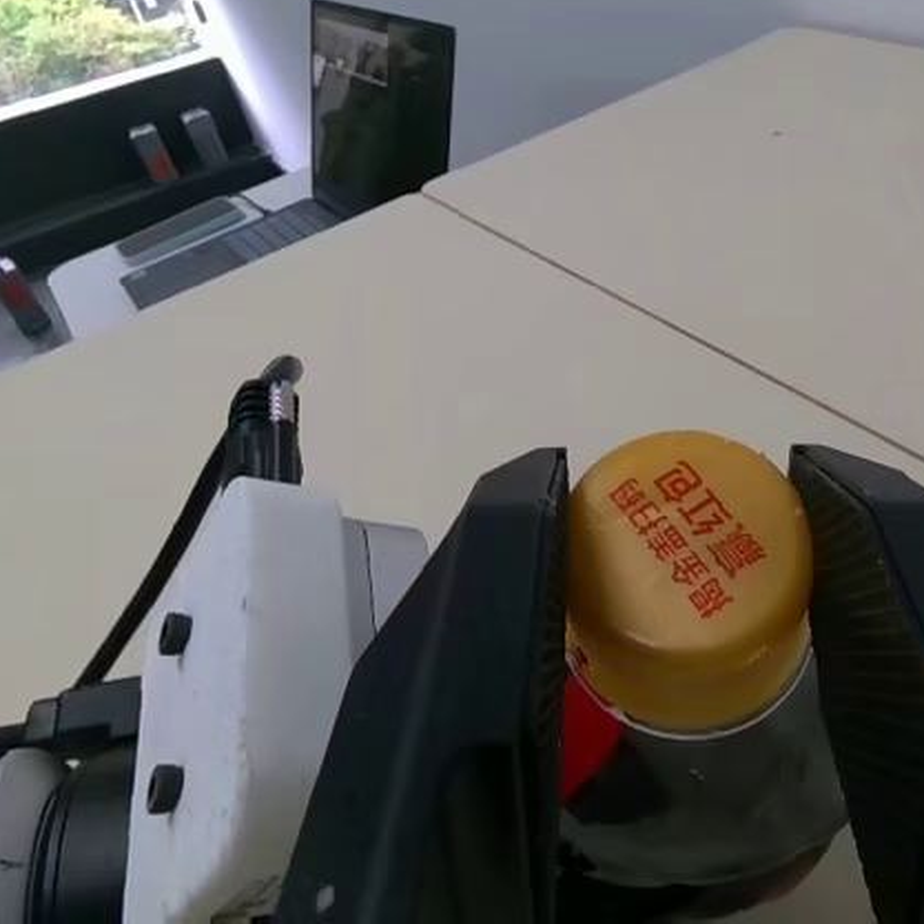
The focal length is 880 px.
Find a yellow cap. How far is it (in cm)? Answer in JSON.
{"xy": [692, 546], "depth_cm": 8.7}
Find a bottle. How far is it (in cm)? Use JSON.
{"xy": [701, 725], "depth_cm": 9.1}
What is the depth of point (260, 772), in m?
0.095
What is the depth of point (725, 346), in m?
0.405
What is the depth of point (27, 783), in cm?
13.9
